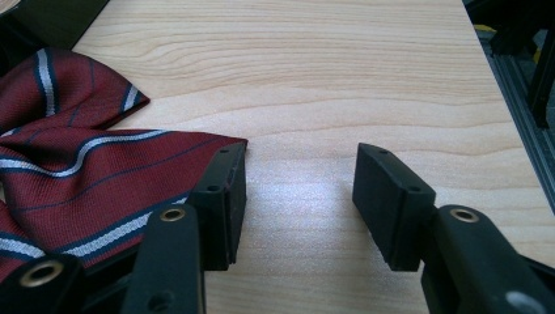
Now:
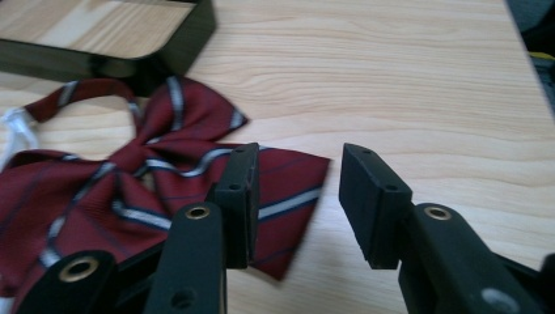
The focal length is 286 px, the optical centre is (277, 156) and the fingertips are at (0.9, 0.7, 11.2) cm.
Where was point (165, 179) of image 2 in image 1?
[23, 184]
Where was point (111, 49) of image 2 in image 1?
out of view
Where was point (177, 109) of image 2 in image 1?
[49, 90]
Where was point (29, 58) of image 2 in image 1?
out of view
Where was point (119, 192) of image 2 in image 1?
out of view
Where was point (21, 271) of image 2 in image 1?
out of view
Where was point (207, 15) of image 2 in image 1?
out of view
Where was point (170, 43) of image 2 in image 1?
[32, 3]
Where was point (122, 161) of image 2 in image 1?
out of view
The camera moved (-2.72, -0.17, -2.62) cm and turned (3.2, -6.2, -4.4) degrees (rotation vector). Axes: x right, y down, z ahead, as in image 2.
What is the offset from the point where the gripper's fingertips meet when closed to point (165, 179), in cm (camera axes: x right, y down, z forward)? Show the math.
Same point in image 1: (23, 184)
Lens distortion: small
With the camera's turn undone = (23, 184) rotated by (-3.2, 6.2, 4.4) degrees = (71, 180)
Disparity in x = 71 - 165 = -94 px
Pixels from centre = 71 - 277 = -206 px
Depth = (focal length * move right - pixels from centre * move ahead) / disparity = (286 * (-2.72) - (-206) * (-2.62)) / (-94) = (-777.92 - 539.72) / (-94) = -1317.64 / (-94) = 14.0 cm
Right of the camera = (x - centre x) * depth / focal length = (165 - 277) * 14.0 / 286 = -5.5 cm
Down from the camera = (y - centre y) * depth / focal length = (179 - 156) * 14.0 / 286 = 1.1 cm
Offset = (right, down, depth) - fingertips = (-5.5, 1.1, 14.0) - (0.9, 0.7, 11.2) = (-6.4, 0.4, 2.8) cm
If I closed now, would that point be between the fingertips? no
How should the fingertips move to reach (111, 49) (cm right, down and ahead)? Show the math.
Same point in image 1: out of view, so can't triangulate
Depth by eye ~ 20.0 cm
Right of the camera = (x - centre x) * depth / focal length = (111 - 277) * 20.0 / 286 = -11.6 cm
Down from the camera = (y - centre y) * depth / focal length = (49 - 156) * 20.0 / 286 = -7.5 cm
Offset = (right, down, depth) - fingertips = (-11.6, -7.5, 20.0) - (0.9, 0.7, 11.2) = (-12.5, -8.2, 8.8) cm
If I closed now, would that point be between the fingertips? no
